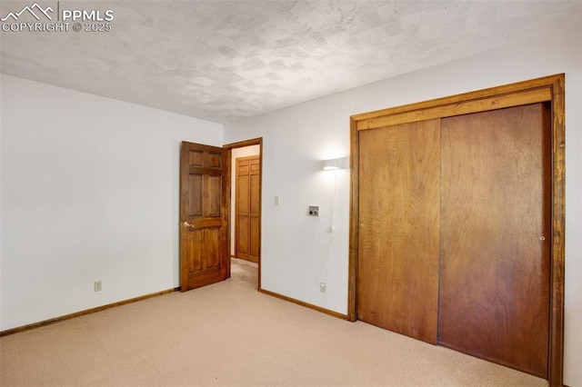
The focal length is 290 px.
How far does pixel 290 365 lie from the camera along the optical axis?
2.32 m

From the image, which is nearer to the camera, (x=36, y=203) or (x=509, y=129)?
(x=509, y=129)

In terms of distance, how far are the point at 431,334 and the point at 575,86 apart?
221cm

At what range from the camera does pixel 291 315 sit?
3268 millimetres

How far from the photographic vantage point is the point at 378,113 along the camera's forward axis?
2.94m

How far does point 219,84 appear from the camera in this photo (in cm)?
301

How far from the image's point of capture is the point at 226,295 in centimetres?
389

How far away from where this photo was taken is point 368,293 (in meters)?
3.06

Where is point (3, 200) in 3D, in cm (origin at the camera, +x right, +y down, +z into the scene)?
(-268, 6, 274)

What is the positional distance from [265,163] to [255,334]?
7.11ft

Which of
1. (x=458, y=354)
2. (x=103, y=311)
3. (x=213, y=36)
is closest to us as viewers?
(x=213, y=36)

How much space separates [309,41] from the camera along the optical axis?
84.5 inches

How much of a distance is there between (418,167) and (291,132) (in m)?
1.64

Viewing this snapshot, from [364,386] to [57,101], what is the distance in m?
3.87

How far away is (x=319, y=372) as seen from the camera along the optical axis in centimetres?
224

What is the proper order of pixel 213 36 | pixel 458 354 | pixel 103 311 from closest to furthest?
pixel 213 36, pixel 458 354, pixel 103 311

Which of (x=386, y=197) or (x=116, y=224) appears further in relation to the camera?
(x=116, y=224)

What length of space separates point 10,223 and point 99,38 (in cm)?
201

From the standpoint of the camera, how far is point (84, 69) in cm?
264

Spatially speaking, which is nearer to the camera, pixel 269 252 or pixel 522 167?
pixel 522 167

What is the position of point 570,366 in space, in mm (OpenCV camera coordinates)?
(1885, 1168, 1983)

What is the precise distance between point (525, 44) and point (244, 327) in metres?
3.39

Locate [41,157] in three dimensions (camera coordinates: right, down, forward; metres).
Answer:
(-2.50, -0.36, 2.94)
